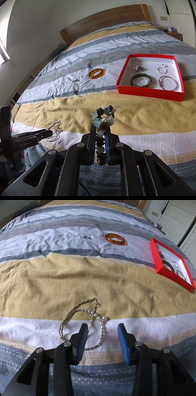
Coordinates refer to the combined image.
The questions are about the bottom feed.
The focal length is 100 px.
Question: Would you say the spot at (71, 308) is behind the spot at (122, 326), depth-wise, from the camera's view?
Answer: yes

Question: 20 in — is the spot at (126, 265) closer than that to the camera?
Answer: yes

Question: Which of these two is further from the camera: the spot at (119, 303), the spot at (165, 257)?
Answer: the spot at (165, 257)

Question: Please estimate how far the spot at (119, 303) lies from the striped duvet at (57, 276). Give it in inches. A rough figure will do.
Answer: roughly 5 in

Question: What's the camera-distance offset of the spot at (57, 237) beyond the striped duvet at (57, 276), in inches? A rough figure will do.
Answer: roughly 3 in

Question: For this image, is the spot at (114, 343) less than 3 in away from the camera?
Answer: no

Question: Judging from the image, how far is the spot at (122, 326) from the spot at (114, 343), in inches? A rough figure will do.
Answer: roughly 2 in

